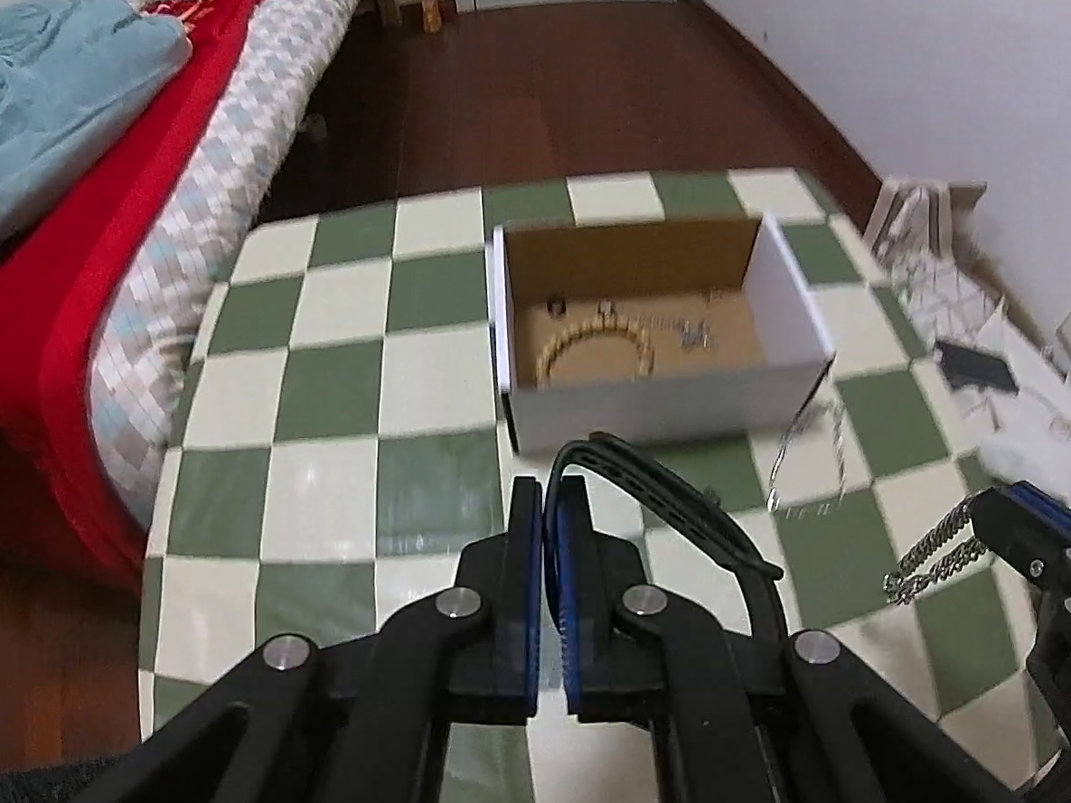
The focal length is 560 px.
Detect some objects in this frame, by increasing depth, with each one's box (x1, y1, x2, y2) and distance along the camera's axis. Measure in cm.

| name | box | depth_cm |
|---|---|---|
| white cardboard box | [488, 215, 835, 453] | 35.0 |
| silver chain necklace | [597, 299, 711, 351] | 37.7 |
| wooden bead bracelet | [537, 310, 654, 387] | 37.8 |

